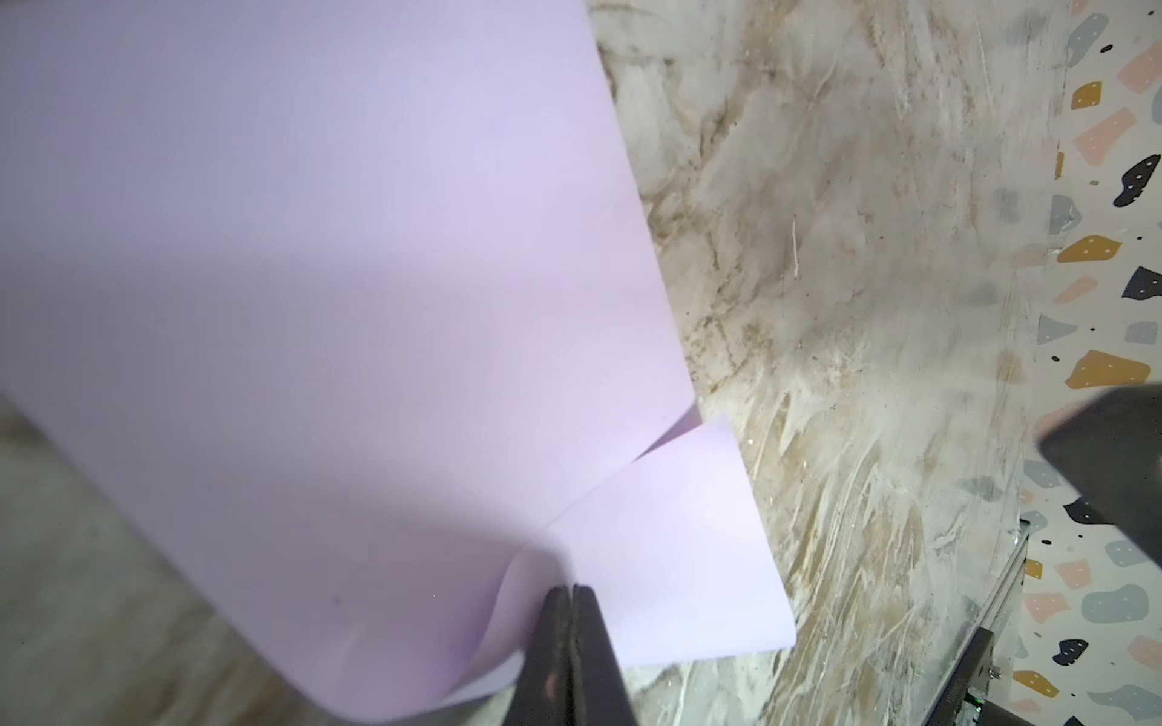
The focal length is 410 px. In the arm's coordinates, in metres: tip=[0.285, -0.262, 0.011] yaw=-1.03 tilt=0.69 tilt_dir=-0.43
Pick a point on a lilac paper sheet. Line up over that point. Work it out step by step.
Lilac paper sheet: pixel (315, 283)
Spot straight below the gripper: (559, 608)
Offset right in the picture ≈ -0.046 m
Offset up in the picture ≈ 0.067 m
Picture right, in the arm's axes = (cos(yaw), sin(yaw)) = (cos(-1.03), sin(-1.03)) = (0.515, -0.857)
Picture up, in the arm's axes = (-sin(yaw), cos(yaw)) = (0.857, 0.515)
Move = offset right * picture right + offset up * picture up = -0.046 * (0.515, -0.857) + 0.067 * (0.857, 0.515) = (0.034, 0.074) m
New position = tip + move = (0.285, -0.262) + (0.034, 0.074) = (0.319, -0.188) m
Distance to move = sqrt(0.034^2 + 0.074^2) = 0.081 m
Lined up already (within 0.02 m)? 0.081 >= 0.02, so no
